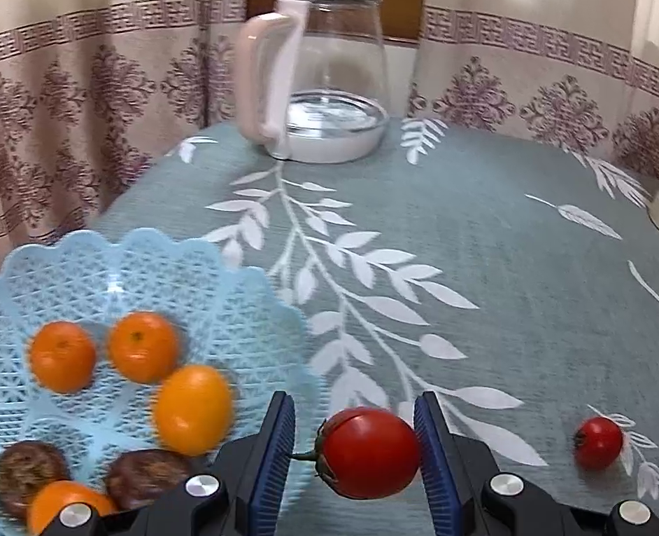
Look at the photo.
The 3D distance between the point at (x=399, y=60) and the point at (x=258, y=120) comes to 0.315 m.
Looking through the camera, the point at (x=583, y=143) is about 0.579 m away.
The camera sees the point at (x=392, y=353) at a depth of 0.253 m.
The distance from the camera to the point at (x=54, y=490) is 0.122 m.
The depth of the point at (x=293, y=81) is 0.408 m.
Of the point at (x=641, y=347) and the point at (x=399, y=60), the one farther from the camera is the point at (x=399, y=60).
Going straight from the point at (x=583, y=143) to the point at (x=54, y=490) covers 0.738 m.
